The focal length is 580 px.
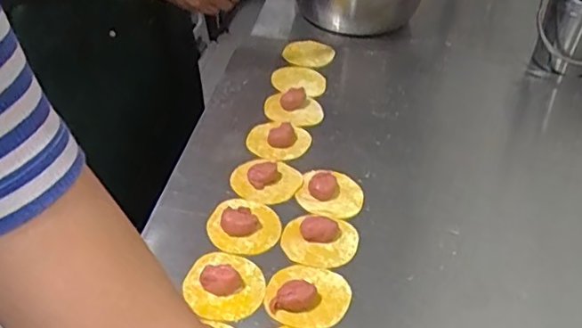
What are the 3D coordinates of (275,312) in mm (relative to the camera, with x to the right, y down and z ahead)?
(-16, 148, 578)

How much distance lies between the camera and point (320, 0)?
1.087 metres

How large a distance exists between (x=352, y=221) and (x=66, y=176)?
495mm

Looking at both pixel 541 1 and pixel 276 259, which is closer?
pixel 276 259

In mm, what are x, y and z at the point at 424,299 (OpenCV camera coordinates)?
(138, 140, 603)

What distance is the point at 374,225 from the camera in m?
0.691

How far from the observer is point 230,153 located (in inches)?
30.74

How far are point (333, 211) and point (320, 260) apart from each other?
0.086 m

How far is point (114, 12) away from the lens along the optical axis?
1.047 metres

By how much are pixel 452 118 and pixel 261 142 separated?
35.5 centimetres

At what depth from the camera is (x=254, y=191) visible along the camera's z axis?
0.718m

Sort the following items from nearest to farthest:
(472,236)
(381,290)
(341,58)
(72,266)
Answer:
(72,266), (381,290), (472,236), (341,58)

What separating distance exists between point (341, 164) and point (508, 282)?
0.265 meters

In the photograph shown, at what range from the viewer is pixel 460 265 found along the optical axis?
64.8 centimetres

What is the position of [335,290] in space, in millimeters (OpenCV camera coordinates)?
(46, 131, 601)

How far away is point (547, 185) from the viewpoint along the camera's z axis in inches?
29.67

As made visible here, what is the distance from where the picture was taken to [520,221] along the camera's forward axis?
71.3 centimetres

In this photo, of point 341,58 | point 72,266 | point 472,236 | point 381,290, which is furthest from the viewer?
point 341,58

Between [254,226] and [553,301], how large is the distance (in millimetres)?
333

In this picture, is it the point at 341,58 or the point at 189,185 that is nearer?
the point at 189,185

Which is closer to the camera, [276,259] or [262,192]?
[276,259]

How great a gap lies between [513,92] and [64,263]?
935mm

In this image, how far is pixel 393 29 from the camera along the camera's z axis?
1.084 m
